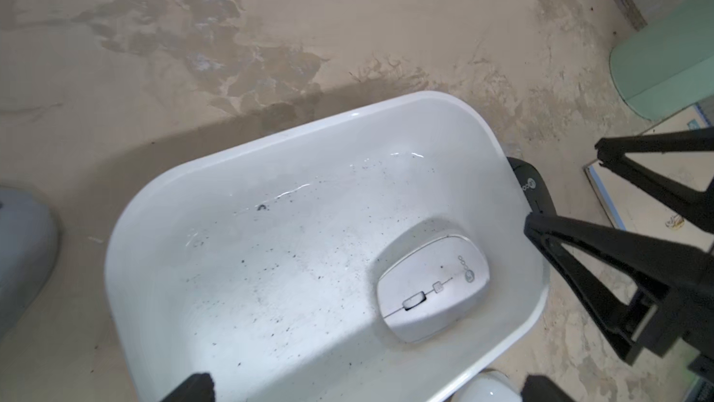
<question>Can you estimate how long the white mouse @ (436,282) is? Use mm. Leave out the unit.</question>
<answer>85</answer>
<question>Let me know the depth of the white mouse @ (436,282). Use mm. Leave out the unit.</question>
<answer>228</answer>
